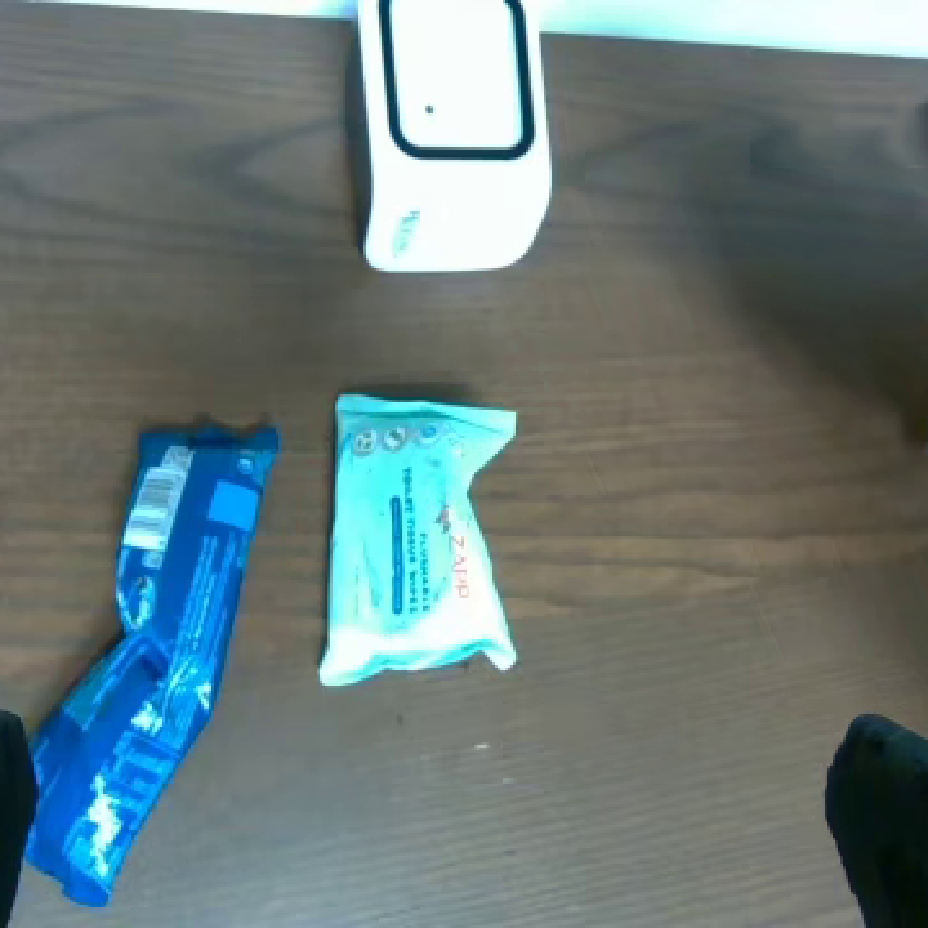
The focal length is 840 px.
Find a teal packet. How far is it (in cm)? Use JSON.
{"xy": [416, 617], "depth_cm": 34.2}
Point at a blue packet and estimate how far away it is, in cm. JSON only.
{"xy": [114, 743], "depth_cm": 30.5}
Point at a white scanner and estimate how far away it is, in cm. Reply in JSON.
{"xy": [452, 145], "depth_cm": 38.5}
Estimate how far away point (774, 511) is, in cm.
44.3
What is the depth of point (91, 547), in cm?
35.6
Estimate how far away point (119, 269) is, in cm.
39.9
